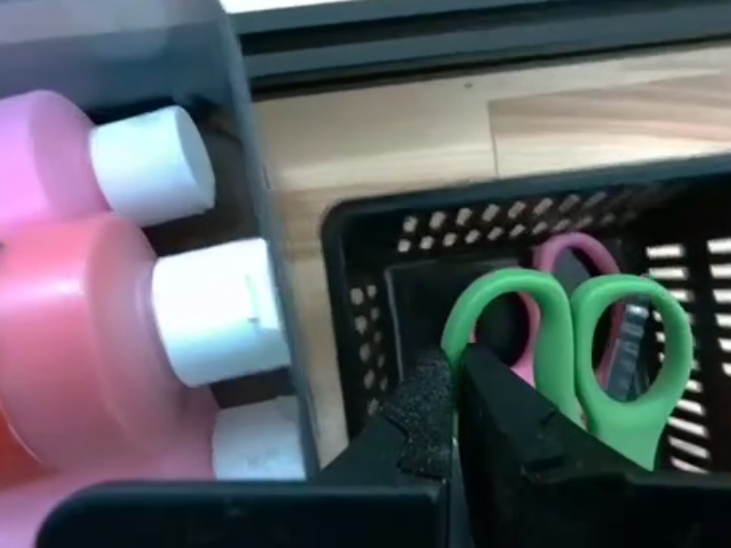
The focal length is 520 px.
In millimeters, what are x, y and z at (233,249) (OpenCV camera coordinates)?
(-26, -5, 105)

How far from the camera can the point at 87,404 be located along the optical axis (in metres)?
0.087

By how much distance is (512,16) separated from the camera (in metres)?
0.151

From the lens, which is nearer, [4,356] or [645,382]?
[4,356]

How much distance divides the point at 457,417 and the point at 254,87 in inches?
4.56

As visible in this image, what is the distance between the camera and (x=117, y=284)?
0.091 metres

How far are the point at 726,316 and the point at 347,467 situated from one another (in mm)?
126

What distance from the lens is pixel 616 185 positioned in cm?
11.7

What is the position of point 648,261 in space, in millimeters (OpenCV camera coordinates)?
(91, -4, 161)

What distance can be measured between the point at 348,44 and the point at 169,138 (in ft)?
0.190

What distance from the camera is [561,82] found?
0.545ft

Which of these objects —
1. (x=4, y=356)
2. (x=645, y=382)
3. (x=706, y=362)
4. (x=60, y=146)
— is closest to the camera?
(x=4, y=356)

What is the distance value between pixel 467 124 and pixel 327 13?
5.4 cm

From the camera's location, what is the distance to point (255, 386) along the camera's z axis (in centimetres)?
15.1

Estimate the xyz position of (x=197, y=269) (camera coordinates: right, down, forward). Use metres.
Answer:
(-0.032, -0.001, 0.102)

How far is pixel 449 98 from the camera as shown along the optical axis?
168 millimetres

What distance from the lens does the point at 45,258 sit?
0.091 metres

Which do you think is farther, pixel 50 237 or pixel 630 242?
pixel 630 242

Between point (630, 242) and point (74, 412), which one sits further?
point (630, 242)

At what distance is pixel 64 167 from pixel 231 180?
5.2cm

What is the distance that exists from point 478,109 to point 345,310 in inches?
3.61

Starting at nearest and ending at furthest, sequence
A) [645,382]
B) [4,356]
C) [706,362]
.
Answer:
1. [4,356]
2. [706,362]
3. [645,382]

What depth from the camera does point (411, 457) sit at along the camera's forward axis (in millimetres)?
62
